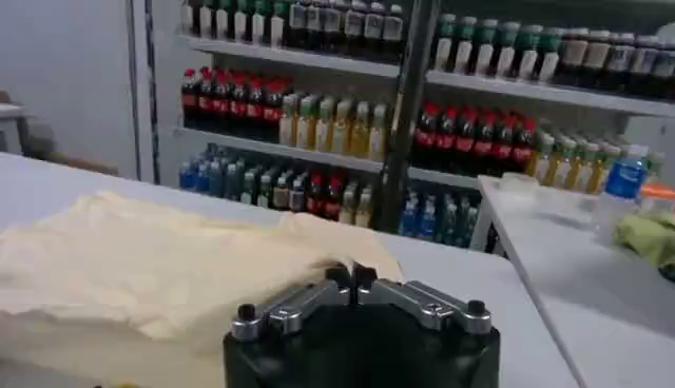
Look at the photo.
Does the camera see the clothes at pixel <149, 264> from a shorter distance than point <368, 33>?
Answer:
yep
